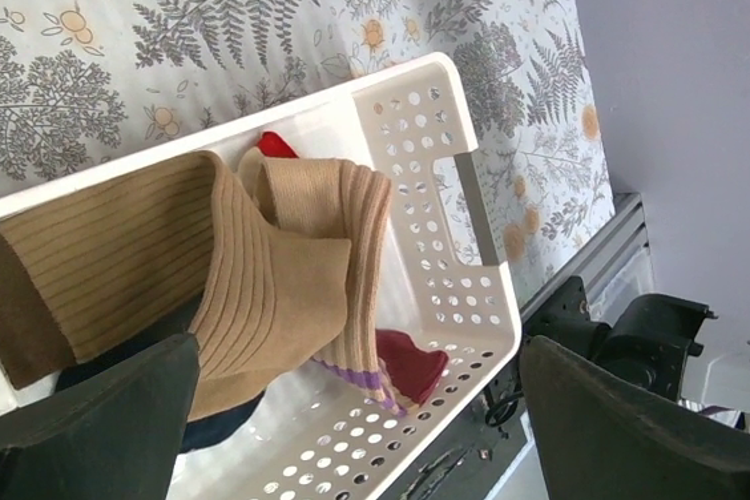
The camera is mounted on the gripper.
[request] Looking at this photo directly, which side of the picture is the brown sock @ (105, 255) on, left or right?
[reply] Left
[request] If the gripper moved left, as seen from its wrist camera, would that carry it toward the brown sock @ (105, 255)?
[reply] Yes
